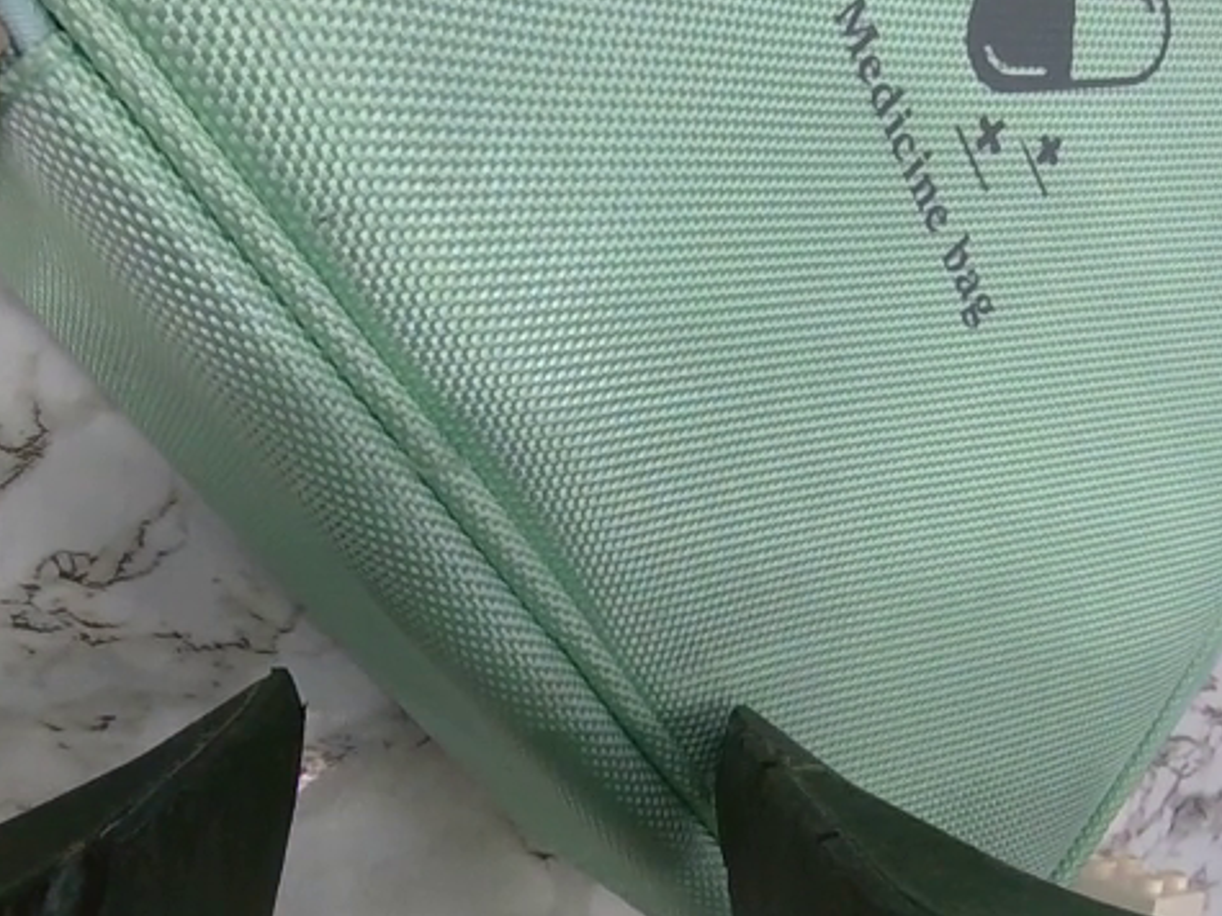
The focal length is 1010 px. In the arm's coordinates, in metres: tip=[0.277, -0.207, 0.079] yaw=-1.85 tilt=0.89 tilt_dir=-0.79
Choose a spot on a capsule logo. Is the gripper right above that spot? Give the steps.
Capsule logo: at (1043, 32)
Where the gripper would land: (496, 731)
Offset right in the picture ≈ 0.083 m
Offset up in the picture ≈ 0.106 m
Picture right, in the arm's axes = (cos(yaw), sin(yaw)) = (cos(-1.85), sin(-1.85)) = (-0.276, -0.961)
Picture up, in the arm's axes = (-sin(yaw), cos(yaw)) = (0.961, -0.276)
Move = offset right · picture right + offset up · picture up = 0.083 · (-0.276, -0.961) + 0.106 · (0.961, -0.276) = (0.079, -0.109) m
Goal = tip + move = (0.277, -0.207) + (0.079, -0.109) = (0.356, -0.316) m
Distance to move = √(0.079² + (-0.109)²) = 0.135 m
Lined up (within 0.02 m)? 0.135 ≥ 0.02, so no
